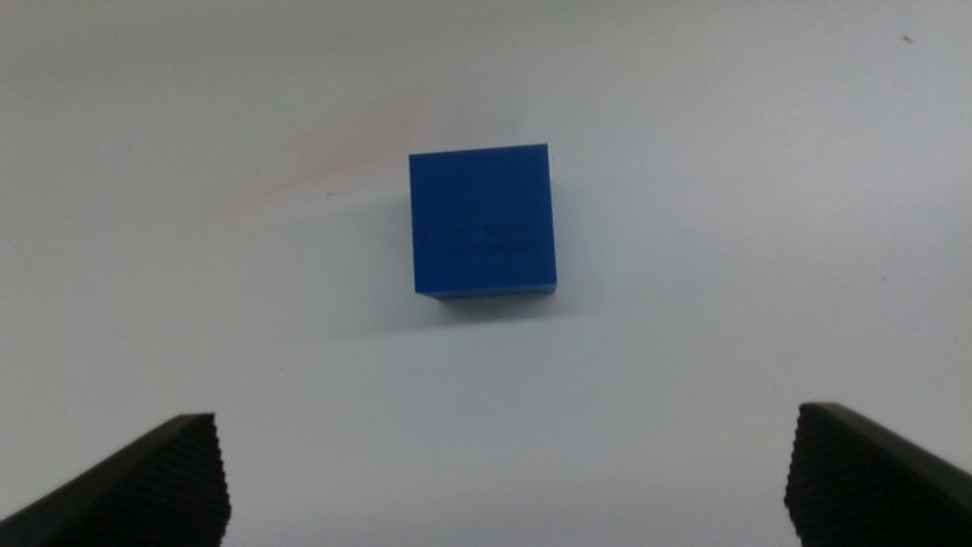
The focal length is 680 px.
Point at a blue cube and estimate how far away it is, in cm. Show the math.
Location: (480, 189)
Edges: (478, 151), (486, 295)
Size in pixels = sqrt((486 - 478)^2 + (295 - 151)^2) = 144 px
True size ≈ 5.1 cm
Distance = focal length * true size / size in pixels = 680 * 5.1 / 144 = 24.1 cm
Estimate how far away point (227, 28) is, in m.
0.316
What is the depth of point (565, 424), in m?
0.282
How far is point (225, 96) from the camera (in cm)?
31.2
